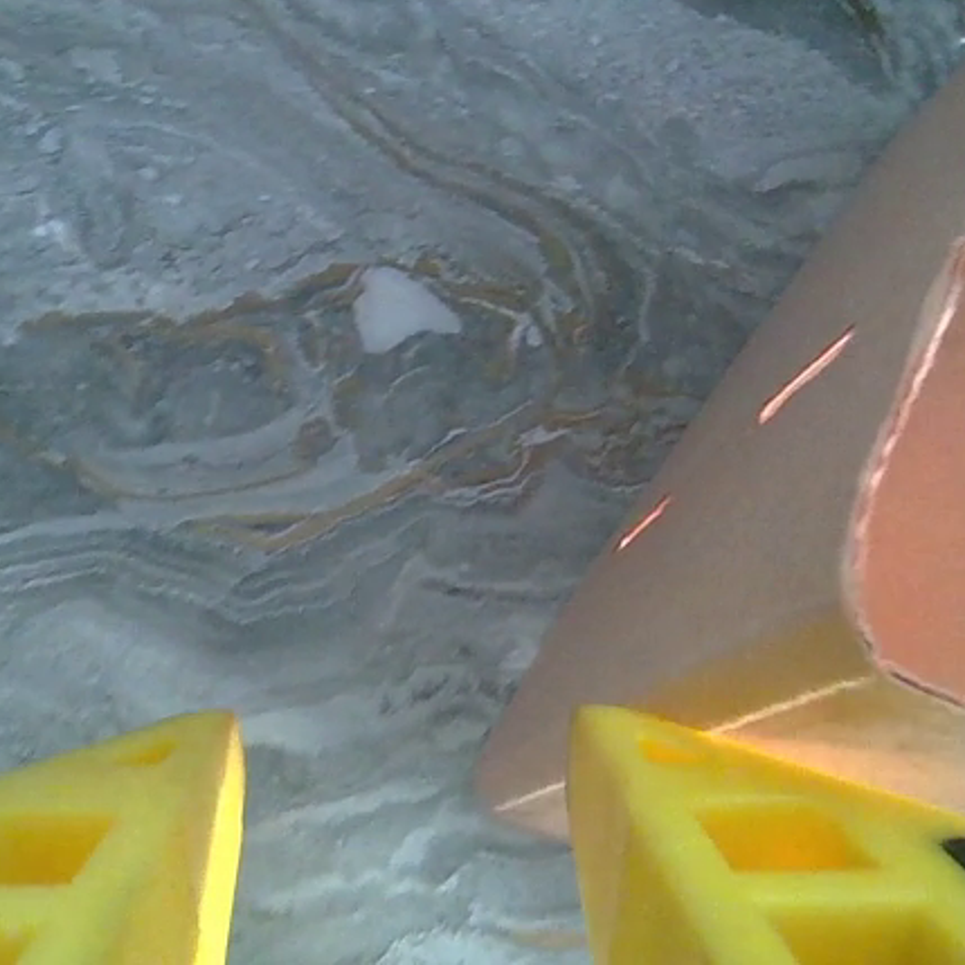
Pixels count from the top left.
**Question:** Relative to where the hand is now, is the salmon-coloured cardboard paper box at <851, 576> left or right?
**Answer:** right

